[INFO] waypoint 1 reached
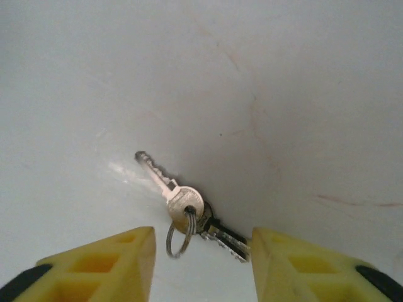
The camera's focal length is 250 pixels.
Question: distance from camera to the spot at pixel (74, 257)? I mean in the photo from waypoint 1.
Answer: 68mm

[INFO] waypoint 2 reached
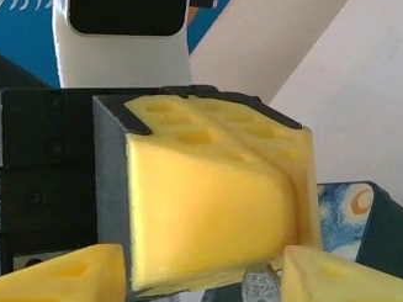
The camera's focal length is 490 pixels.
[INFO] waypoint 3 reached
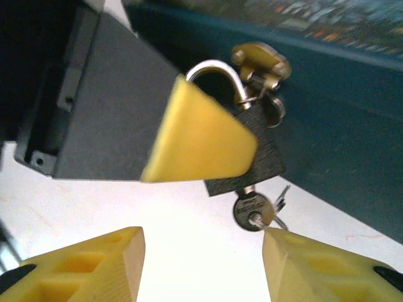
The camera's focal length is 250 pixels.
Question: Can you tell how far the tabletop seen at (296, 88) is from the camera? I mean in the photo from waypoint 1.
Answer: 91mm

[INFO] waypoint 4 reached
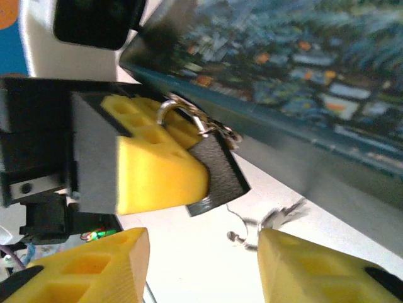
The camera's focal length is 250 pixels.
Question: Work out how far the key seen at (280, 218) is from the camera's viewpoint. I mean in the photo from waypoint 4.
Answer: 194mm

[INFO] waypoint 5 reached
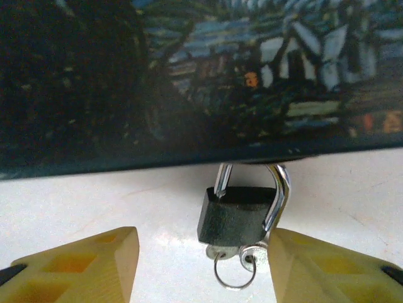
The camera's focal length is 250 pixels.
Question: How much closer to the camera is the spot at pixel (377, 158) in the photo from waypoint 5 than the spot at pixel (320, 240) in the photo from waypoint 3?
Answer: 75mm

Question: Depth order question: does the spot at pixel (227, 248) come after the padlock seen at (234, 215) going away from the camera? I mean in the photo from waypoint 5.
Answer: yes

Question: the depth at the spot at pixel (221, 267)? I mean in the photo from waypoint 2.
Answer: 101mm

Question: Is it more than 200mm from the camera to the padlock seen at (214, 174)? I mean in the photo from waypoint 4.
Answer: no

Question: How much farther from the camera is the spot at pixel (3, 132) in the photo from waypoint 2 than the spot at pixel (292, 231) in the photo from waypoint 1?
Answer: 44mm

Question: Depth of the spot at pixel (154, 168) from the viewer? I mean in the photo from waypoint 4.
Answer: 99mm

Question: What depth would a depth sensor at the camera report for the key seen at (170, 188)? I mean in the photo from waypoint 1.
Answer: 112mm

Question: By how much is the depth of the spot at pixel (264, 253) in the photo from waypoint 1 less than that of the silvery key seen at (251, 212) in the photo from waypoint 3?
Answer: 23mm

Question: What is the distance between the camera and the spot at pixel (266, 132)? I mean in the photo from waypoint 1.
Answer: 97mm

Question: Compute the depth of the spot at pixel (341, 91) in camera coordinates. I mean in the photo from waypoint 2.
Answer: 596mm

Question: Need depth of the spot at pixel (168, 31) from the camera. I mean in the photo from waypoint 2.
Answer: 167mm

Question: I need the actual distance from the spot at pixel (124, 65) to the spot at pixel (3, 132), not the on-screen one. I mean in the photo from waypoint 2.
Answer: 47mm

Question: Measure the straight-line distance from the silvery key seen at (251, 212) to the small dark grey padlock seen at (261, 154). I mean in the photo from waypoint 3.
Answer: 25mm

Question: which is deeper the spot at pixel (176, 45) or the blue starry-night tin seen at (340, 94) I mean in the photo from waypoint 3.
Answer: the spot at pixel (176, 45)

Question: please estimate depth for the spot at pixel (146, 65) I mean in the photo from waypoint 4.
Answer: 121mm

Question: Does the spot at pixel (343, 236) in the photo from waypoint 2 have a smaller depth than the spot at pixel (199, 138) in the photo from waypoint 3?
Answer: no

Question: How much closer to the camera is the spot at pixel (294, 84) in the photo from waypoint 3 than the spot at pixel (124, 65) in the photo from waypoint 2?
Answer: 82mm

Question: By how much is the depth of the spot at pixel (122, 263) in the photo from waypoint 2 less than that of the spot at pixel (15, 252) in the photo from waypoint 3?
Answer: 236mm

